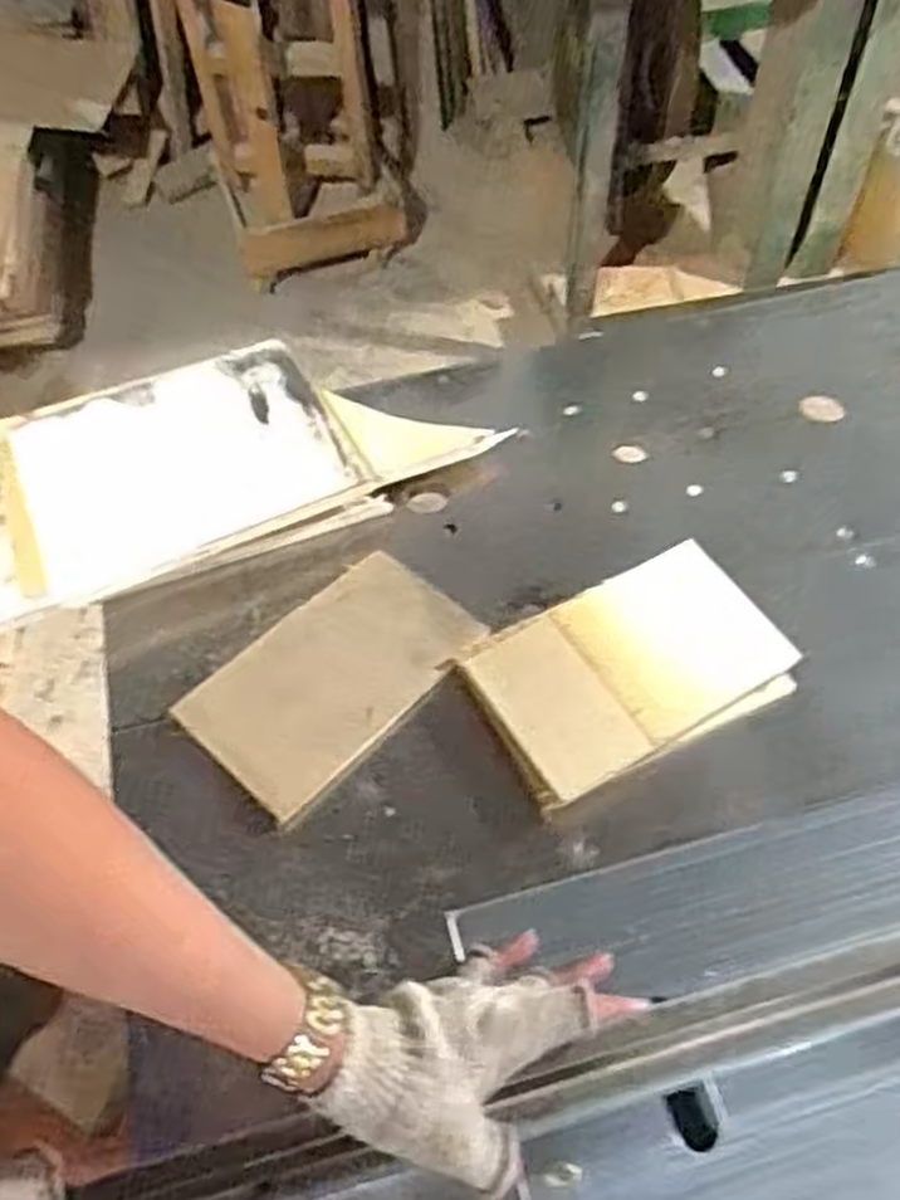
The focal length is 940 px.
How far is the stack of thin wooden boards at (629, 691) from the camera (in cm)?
64.1
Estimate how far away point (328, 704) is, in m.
0.654
